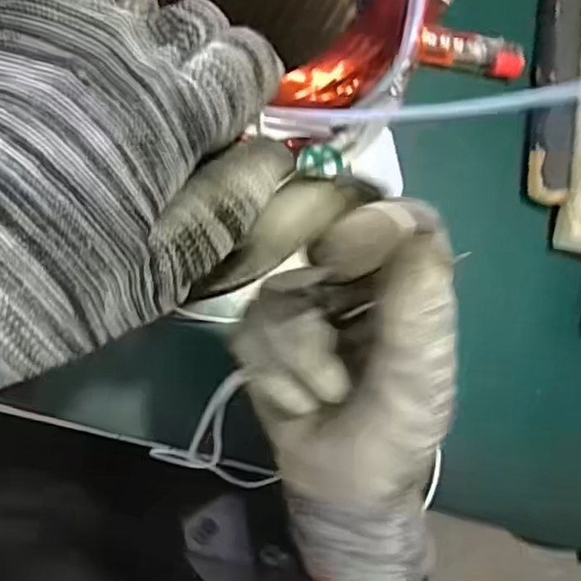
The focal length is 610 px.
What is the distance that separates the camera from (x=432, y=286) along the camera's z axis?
19.4cm

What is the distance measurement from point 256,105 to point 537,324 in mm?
299

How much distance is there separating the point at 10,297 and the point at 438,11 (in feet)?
1.118

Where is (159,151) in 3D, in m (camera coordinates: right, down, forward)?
(-0.033, -0.034, 0.147)

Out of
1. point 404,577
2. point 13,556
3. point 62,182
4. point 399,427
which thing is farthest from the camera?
point 13,556

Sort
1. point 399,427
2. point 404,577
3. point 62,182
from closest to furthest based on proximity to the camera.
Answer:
1. point 62,182
2. point 399,427
3. point 404,577

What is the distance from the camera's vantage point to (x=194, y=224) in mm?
169

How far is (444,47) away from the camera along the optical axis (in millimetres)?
392

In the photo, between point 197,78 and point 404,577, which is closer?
point 197,78

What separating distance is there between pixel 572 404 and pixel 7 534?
1.250 feet

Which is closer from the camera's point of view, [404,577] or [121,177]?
[121,177]

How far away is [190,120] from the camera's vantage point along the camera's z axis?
15.0 cm

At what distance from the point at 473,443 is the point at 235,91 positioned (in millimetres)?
320

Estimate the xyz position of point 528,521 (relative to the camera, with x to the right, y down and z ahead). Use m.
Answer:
(0.137, 0.137, 0.390)

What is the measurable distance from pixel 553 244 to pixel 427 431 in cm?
24.1

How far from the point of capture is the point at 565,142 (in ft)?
1.308

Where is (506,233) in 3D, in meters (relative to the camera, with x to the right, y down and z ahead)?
(0.132, -0.037, 0.414)

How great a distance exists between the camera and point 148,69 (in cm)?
14.9

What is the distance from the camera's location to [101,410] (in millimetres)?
318

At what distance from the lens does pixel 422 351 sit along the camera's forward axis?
19.3cm

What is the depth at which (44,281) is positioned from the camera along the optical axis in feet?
0.472
